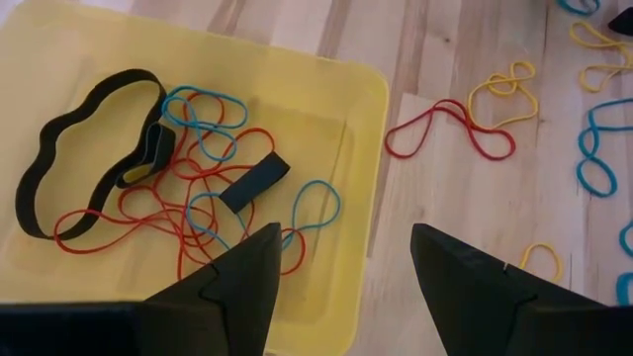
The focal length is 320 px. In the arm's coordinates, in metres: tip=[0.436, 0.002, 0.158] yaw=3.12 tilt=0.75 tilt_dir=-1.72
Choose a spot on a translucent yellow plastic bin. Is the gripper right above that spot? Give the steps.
Translucent yellow plastic bin: pixel (315, 98)
Spot straight below the gripper: (310, 277)
Error right in the picture: about 0.001 m
Error up in the picture: about 0.147 m
Picture right, in the arm's axes = (cos(yaw), sin(yaw)) = (cos(3.12), sin(3.12)) = (-1.000, 0.022)
Picture up, in the arm's axes = (-sin(yaw), cos(yaw)) = (-0.022, -1.000)
Move = error right * picture right + error up * picture up = 0.001 * (-1.000, 0.022) + 0.147 * (-0.022, -1.000) = (-0.004, -0.147) m
Target = tip + move = (0.436, 0.002) + (-0.004, -0.147) = (0.432, -0.145) m
Distance to move = sqrt((-0.004)^2 + (-0.147)^2) = 0.147 m
Lined up (within 0.02 m)? 0.147 >= 0.02, so no
